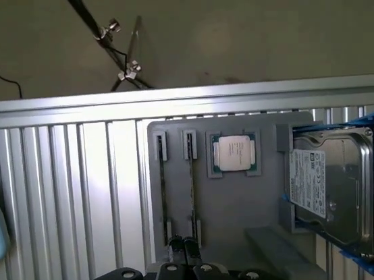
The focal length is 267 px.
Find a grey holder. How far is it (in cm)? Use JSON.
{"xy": [232, 210], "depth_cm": 33.8}
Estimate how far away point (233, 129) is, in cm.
32.7
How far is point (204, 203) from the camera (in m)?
0.338
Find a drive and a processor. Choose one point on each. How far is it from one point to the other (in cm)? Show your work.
Drive: at (330, 183), depth ~ 22.7 cm
Processor: at (233, 152), depth ~ 31.9 cm
Offset across the image ~ 6.5 cm
Depth offset = 31.9 - 22.7 = 9.2 cm
Distance = sqrt(offset across the image**2 + depth offset**2) = sqrt(6.5**2 + 9.2**2) = 11.3 cm
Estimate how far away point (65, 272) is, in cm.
36.6
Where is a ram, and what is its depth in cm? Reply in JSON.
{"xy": [191, 183], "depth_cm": 33.1}
